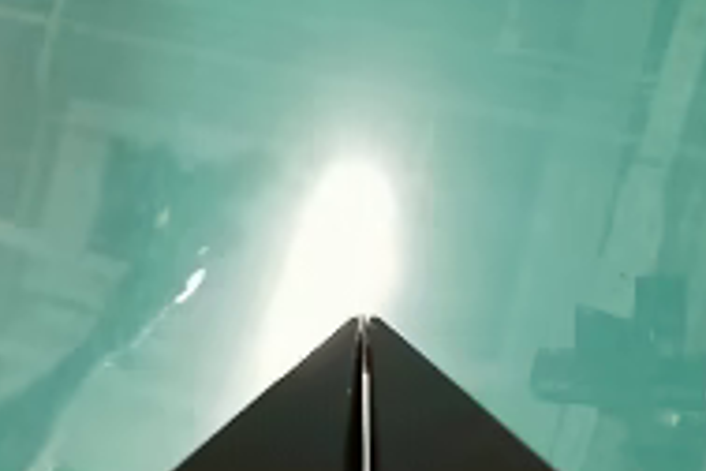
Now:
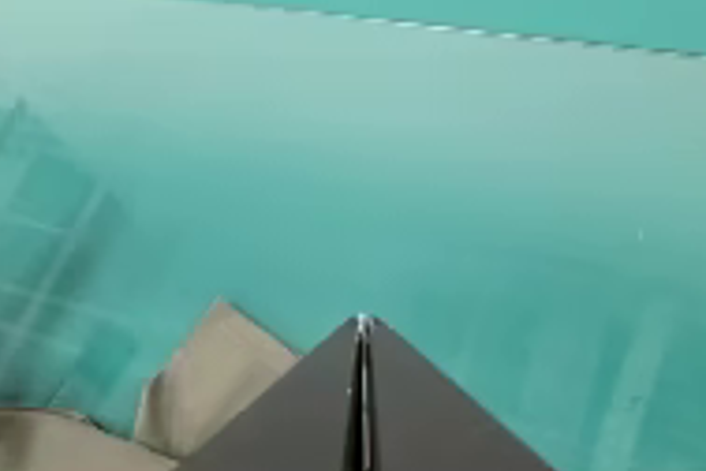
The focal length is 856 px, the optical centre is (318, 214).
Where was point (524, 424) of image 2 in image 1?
[525, 82]
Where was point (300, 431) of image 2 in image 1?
on the gripper
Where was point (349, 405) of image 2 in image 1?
on the gripper
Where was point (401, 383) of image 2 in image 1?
on the gripper
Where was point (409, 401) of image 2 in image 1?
on the gripper
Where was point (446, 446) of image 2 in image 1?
on the gripper
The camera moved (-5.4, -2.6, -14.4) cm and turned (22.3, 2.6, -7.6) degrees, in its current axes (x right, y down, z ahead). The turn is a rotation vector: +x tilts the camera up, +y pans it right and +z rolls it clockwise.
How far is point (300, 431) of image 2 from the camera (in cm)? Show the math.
In image 1: it moves with the camera, so can't triangulate
Depth by eye ≈ 11.7 cm
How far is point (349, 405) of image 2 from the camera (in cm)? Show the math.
In image 1: it moves with the camera, so can't triangulate
Depth by eye ≈ 12.6 cm
